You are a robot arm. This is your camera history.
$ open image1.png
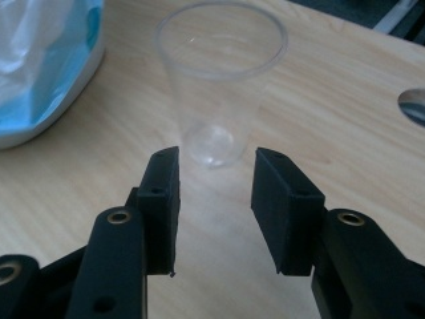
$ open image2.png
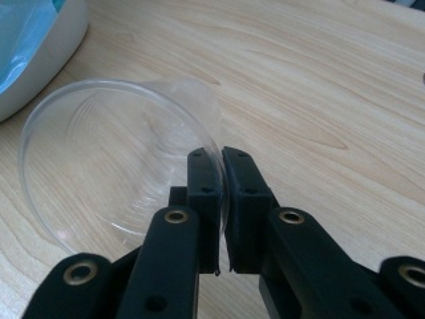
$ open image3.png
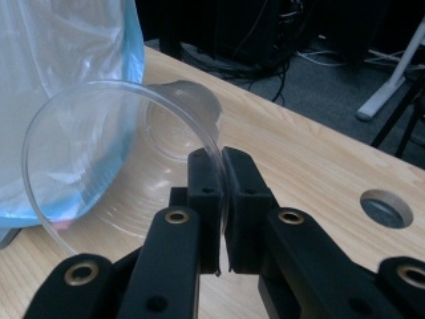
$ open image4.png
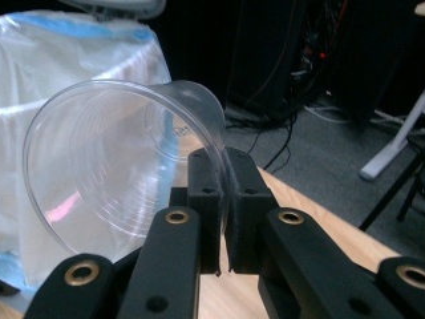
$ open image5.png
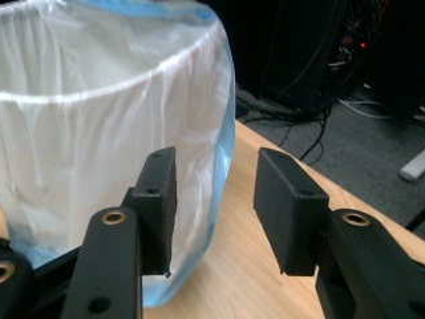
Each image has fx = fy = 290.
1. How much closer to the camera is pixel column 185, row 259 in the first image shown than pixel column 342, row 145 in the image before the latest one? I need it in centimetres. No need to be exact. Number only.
149
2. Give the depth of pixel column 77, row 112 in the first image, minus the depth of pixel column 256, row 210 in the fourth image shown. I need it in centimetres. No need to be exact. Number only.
17
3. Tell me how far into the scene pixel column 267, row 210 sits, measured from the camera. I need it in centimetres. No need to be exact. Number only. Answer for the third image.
8
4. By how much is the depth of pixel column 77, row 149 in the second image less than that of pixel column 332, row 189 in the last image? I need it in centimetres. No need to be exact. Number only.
27
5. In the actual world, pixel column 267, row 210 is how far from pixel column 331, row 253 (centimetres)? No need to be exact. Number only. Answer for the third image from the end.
2
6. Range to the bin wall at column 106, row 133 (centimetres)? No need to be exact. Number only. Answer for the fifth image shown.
15
